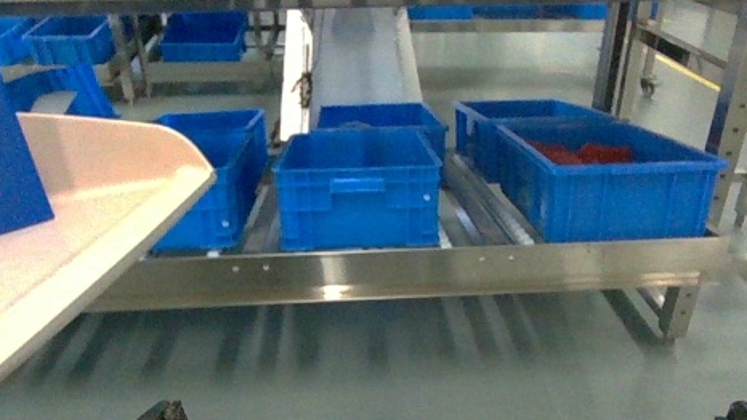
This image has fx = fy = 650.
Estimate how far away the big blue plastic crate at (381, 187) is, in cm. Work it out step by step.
Physical span ≈ 30.7 cm
Endpoints: (278, 190), (438, 186)
Apparent span = sqrt((438 - 278)^2 + (190 - 186)^2) = 160 px
Distance from the camera = focal length * physical span / apparent span = 650 * 30.7 / 160 = 124.7 cm
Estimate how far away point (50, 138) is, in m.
0.350
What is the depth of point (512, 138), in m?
1.461
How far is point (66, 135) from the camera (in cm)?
35.4
